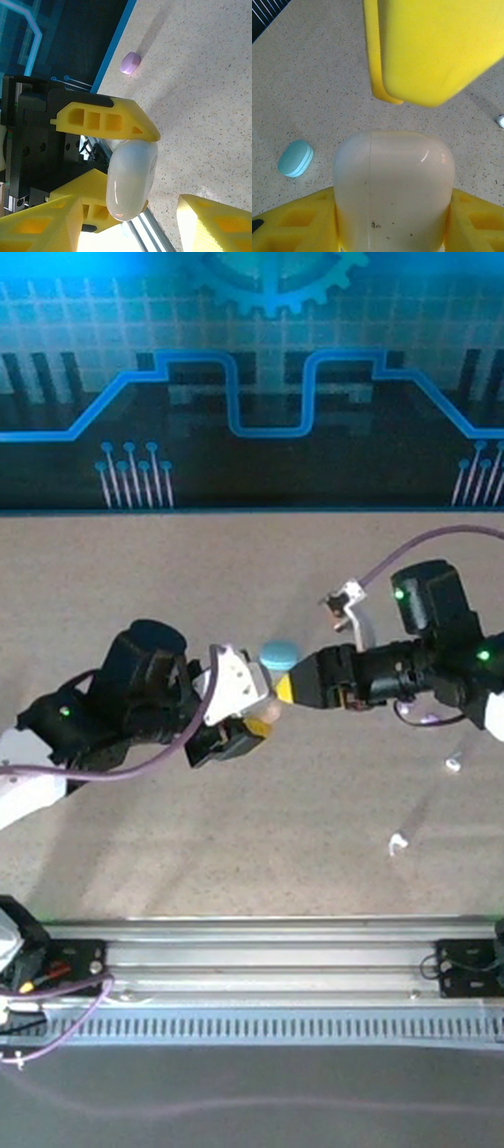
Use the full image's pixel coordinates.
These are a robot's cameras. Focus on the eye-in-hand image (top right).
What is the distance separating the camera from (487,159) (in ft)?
0.93

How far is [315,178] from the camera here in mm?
327

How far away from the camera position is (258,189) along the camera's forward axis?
339mm

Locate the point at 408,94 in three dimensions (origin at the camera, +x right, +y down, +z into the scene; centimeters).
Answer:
(0.7, -0.7, 4.8)

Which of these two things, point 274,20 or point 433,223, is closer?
point 433,223

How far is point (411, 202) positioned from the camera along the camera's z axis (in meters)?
0.06

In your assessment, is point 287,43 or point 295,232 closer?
point 295,232

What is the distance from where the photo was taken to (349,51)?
17.83 inches

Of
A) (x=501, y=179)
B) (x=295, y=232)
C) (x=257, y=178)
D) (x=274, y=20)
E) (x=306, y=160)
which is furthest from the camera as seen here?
(x=274, y=20)

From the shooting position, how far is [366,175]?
64 millimetres

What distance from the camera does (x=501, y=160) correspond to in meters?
0.28

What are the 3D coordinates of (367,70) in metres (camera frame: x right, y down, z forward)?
(-0.021, -0.112, 0.414)

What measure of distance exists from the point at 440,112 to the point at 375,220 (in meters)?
0.29

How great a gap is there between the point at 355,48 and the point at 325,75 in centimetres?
9.1

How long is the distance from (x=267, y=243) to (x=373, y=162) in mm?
35

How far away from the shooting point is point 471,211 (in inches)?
2.53
